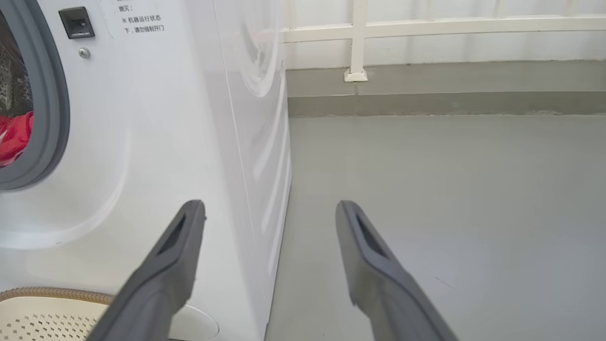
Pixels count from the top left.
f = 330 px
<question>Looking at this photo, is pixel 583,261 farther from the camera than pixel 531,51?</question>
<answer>No</answer>
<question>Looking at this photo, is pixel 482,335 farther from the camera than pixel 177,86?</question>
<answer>Yes</answer>
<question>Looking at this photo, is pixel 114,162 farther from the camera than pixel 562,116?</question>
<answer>No</answer>
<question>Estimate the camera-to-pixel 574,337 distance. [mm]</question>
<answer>Around 490 mm</answer>
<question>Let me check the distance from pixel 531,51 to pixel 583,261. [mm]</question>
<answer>Around 759 mm</answer>
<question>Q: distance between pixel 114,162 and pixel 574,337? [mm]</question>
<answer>Around 622 mm</answer>
